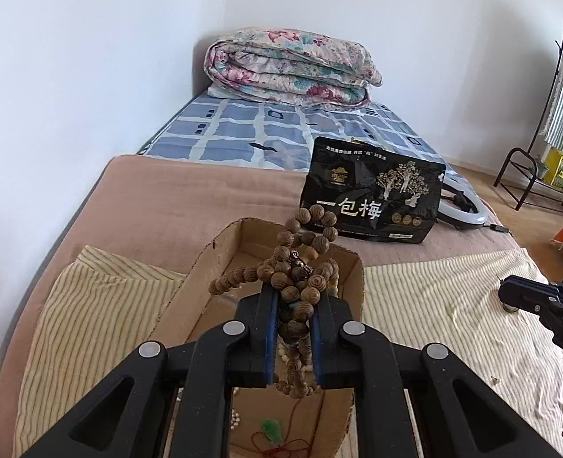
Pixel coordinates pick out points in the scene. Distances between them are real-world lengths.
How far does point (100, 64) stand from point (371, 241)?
1.947 feet

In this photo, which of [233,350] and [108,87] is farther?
[108,87]

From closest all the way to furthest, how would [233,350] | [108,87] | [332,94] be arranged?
[233,350]
[108,87]
[332,94]

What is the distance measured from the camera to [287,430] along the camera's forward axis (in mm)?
209

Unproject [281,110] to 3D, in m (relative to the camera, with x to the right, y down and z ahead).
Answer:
(-0.003, -0.458, 0.990)

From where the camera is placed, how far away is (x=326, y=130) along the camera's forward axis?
2.905 ft

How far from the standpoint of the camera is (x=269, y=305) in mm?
91

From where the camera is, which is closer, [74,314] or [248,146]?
[74,314]

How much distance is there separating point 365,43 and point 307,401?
5.479ft

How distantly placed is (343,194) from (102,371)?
1.337 ft

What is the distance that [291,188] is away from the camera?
0.535 metres

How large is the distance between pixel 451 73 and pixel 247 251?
6.013ft

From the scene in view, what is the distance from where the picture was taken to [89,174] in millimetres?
416

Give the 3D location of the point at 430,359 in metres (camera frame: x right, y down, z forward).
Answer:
(0.041, 0.038, 0.063)

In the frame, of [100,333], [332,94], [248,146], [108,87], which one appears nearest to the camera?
[100,333]

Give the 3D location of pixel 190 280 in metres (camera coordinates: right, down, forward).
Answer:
(-0.093, 0.053, 0.264)

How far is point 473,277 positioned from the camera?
404mm

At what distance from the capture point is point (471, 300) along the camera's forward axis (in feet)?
1.187

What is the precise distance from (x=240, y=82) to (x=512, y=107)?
2.066 meters

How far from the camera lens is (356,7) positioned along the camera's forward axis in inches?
43.68

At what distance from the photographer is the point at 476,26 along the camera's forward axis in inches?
42.04

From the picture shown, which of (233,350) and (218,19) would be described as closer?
(233,350)
